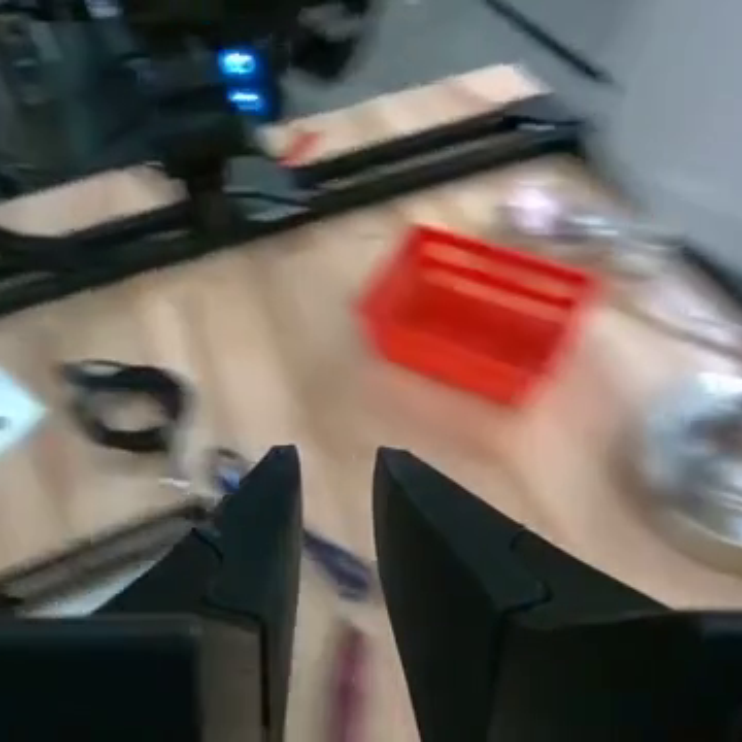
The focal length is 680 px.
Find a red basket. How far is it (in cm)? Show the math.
Pixel: (475, 308)
Edges: (447, 383), (497, 247)
Span in the image = sqrt((497 - 447)**2 + (383 - 247)**2) = 145 px
Physical span ~ 11.7 cm
Depth = focal length * physical span / span in the image = 680 * 11.7 / 145 = 54.9 cm
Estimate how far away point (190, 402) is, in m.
0.537
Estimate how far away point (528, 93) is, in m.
0.721
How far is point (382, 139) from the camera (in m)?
0.710
